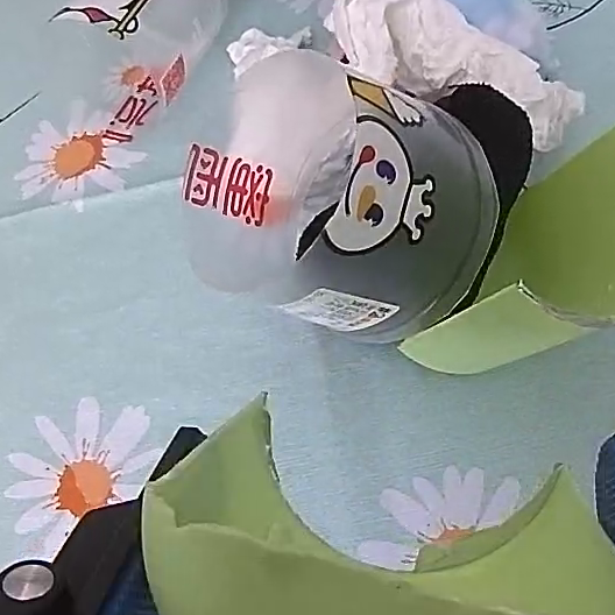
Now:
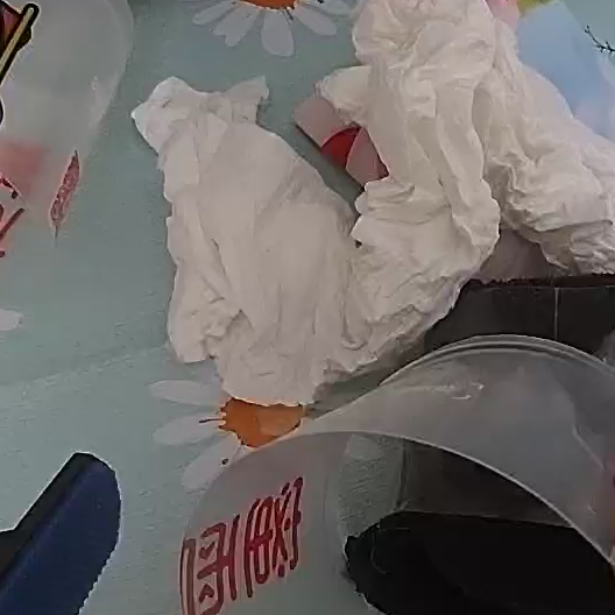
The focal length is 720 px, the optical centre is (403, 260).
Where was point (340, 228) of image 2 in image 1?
hidden
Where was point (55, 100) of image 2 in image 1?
[170, 26]
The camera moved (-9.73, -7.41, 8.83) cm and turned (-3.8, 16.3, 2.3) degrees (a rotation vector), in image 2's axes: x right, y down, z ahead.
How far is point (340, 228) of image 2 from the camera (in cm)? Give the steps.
Same point in image 1: hidden, so can't triangulate
Depth by eye ≈ 17.8 cm
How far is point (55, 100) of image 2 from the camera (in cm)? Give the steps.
Same point in image 1: (170, 26)
Lens distortion: too large to triangulate
Depth by eye ≈ 14.4 cm
